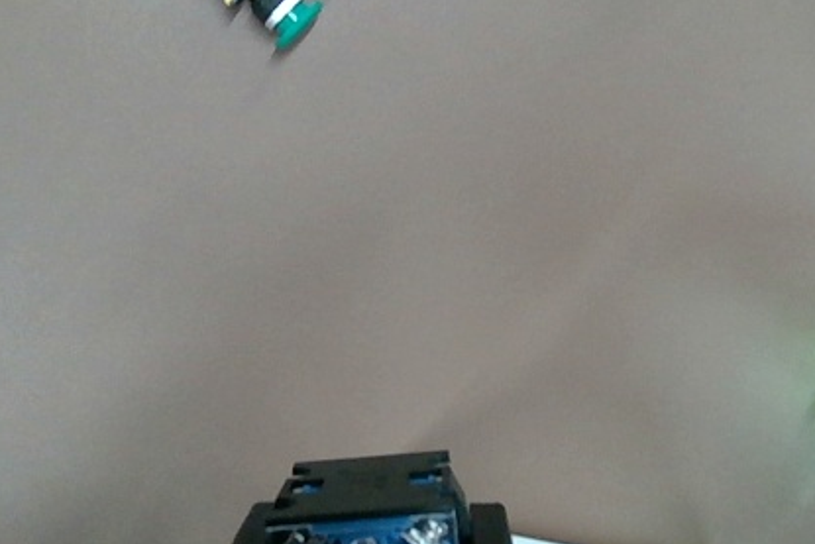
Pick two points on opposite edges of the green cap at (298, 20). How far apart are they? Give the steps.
True size ≈ 3.8 cm
Edges: (274, 45), (319, 0)
Size in the image = √((319 − 274)² + (45 − 0)²) = 64 px
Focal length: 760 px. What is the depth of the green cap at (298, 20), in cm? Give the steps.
Distance = focal length × true size ÷ size in the image = 760 × 3.8 ÷ 64 = 45.1 cm
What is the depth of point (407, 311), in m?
0.544
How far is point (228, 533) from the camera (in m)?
0.559
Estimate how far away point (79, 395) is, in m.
0.508
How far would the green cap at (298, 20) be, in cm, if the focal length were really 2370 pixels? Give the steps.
Distance = focal length × true size ÷ size in the image = 2370 × 3.8 ÷ 64 = 140.7 cm
